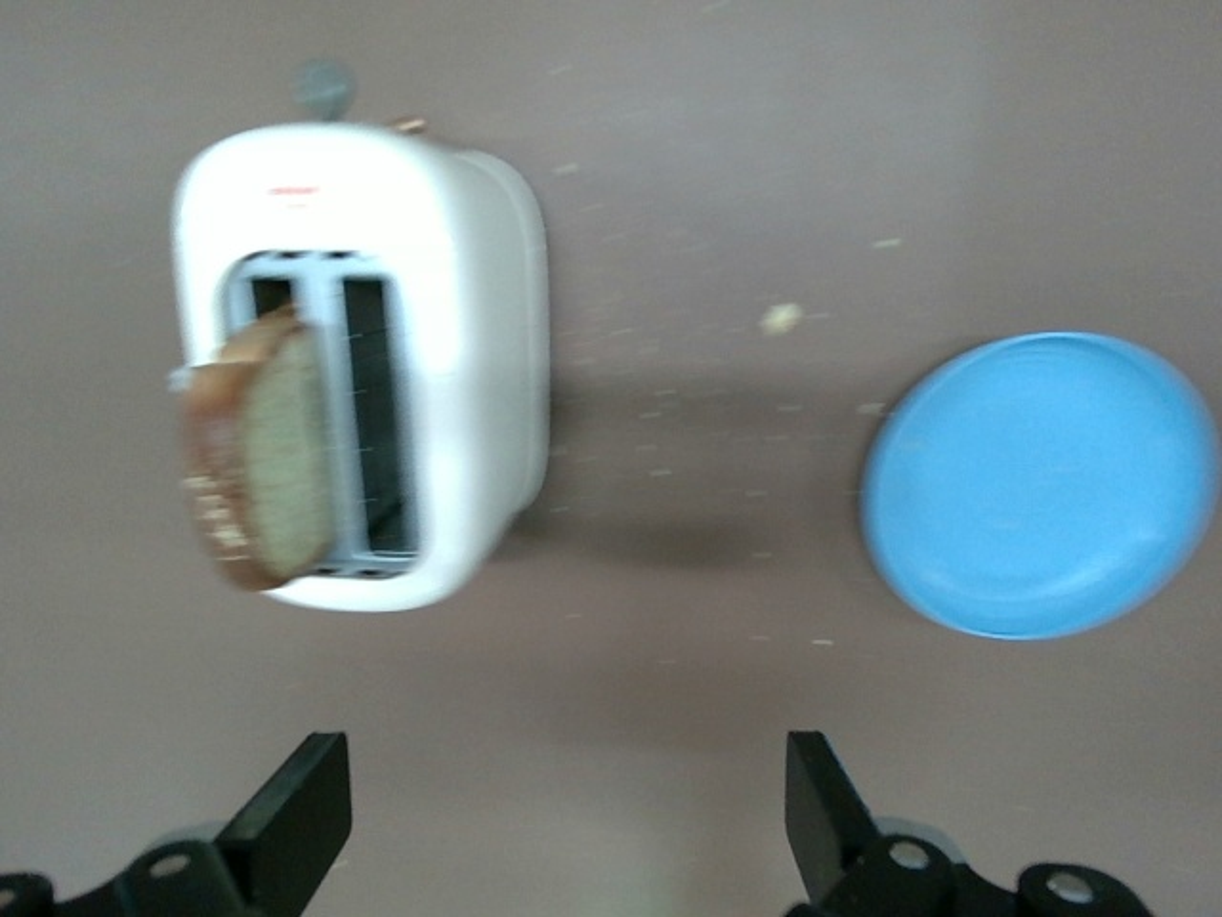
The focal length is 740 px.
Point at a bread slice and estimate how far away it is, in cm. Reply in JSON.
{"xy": [256, 482], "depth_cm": 28.2}
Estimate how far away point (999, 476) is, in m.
0.466
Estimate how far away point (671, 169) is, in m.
0.436
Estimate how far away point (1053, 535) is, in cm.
47.4
